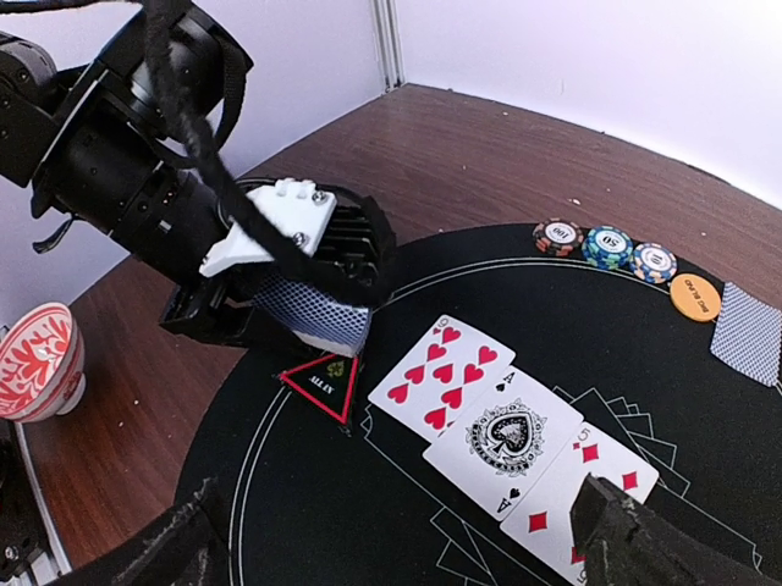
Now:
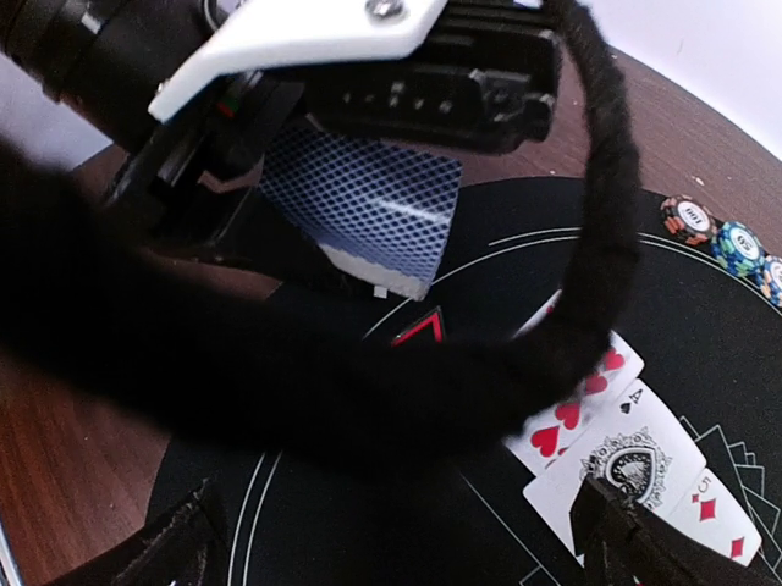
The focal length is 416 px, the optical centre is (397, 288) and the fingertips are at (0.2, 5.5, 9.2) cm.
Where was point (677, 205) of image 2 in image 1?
[544, 228]
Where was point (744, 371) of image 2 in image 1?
[619, 342]
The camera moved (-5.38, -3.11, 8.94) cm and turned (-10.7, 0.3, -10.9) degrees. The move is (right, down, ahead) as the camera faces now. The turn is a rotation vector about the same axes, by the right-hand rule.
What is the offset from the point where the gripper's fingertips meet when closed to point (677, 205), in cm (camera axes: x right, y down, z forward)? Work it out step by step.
Match in image 1: (544, 228)
Lens distortion: too large to triangulate
Depth ≈ 23.5 cm
Right of the camera ≈ 19.1 cm
Down from the camera ≈ -5.7 cm
From the fingertips = (right, down, depth) - fingertips = (19.1, -5.7, 23.5) - (0.2, 5.5, 9.2) = (18.9, -11.2, 14.3) cm
Between the fingers? no
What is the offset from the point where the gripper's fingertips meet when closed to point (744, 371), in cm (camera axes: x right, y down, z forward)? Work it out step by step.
Match in image 1: (619, 342)
Lens distortion: too large to triangulate
Depth ≈ 18.1 cm
Right of the camera ≈ 20.4 cm
Down from the camera ≈ 4.9 cm
From the fingertips = (right, down, depth) - fingertips = (20.4, 4.9, 18.1) - (0.2, 5.5, 9.2) = (20.2, -0.6, 8.9) cm
Between the fingers? no
